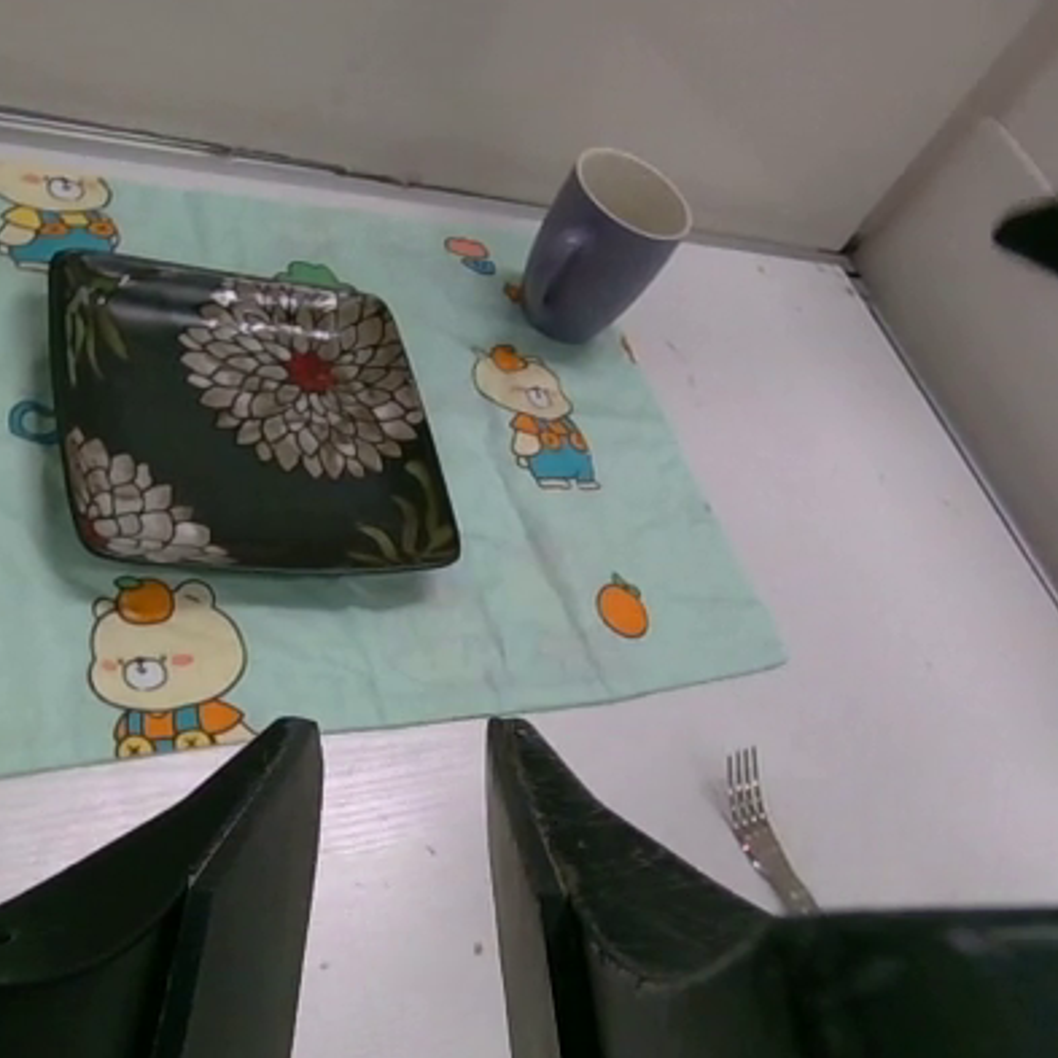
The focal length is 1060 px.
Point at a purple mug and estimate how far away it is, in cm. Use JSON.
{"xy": [620, 216], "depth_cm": 66.4}
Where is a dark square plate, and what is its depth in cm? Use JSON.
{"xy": [243, 415], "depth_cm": 54.5}
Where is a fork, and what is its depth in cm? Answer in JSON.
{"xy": [749, 822], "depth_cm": 55.2}
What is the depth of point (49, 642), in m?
0.446
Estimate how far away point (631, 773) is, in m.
0.539
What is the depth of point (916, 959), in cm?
3.3
